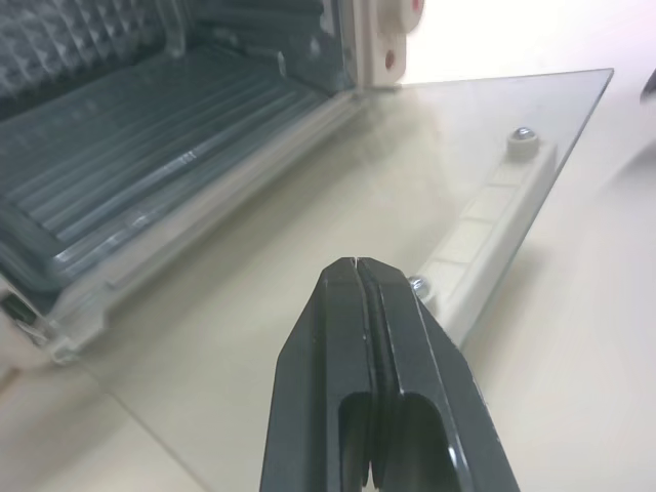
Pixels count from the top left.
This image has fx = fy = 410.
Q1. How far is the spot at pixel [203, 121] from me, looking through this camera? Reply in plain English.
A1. I'd estimate 0.285 meters.

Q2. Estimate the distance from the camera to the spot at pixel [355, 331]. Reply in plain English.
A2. Maybe 0.067 meters.

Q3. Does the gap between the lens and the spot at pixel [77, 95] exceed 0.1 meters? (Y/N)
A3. Y

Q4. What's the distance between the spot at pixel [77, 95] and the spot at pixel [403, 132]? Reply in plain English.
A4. The distance is about 0.256 meters.

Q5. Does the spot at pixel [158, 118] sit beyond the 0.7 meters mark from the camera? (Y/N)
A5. N

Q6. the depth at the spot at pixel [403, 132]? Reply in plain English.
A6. It's about 0.311 meters away.

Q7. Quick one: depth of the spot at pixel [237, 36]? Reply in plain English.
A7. Maybe 0.345 meters.

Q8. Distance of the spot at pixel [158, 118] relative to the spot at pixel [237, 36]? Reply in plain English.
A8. 0.110 meters or so.

